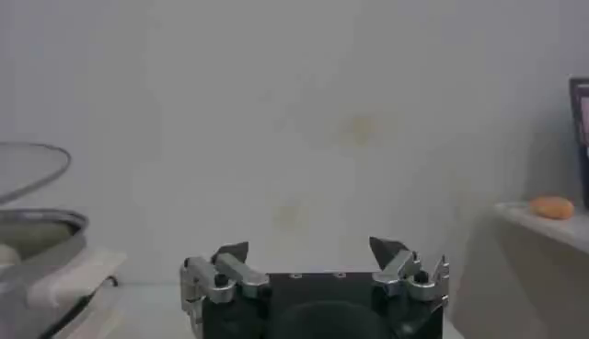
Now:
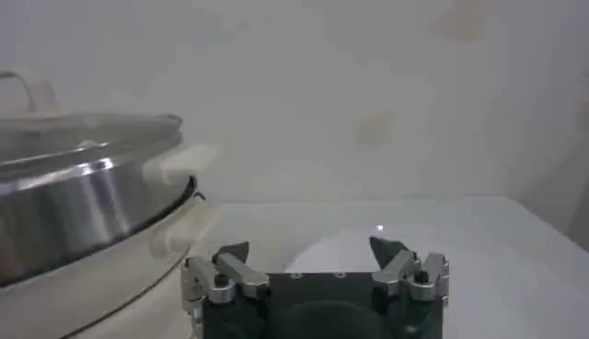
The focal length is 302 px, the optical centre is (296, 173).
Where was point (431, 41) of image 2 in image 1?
[335, 143]
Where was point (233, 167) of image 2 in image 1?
[151, 247]
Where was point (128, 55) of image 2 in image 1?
[46, 134]
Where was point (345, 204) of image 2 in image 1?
hidden
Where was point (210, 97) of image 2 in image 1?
[131, 179]
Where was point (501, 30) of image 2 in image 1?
[388, 138]
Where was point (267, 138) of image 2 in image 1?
[187, 220]
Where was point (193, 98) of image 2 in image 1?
[114, 179]
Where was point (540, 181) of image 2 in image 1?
[430, 261]
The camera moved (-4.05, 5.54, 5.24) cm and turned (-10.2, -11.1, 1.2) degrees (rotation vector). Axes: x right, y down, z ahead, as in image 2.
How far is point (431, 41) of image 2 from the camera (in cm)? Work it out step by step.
In image 1: (335, 143)
Lens distortion: small
With the camera's turn undone = (335, 143) rotated by (10.2, 11.1, -1.2) degrees = (398, 83)
Disparity in y = 83 - 41 = 42 px
Pixels from centre = 83 - 173 = -90 px
Depth = (focal length * move down - pixels from centre * move ahead) / disparity = (302 * 5.54 - (-90) * 5.24) / 42 = (1673.08 - (-471.6)) / 42 = 2144.68 / 42 = 51.1 cm
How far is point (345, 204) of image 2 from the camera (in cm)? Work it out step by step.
In image 1: hidden, so can't triangulate
Depth by eye ≈ 59.4 cm
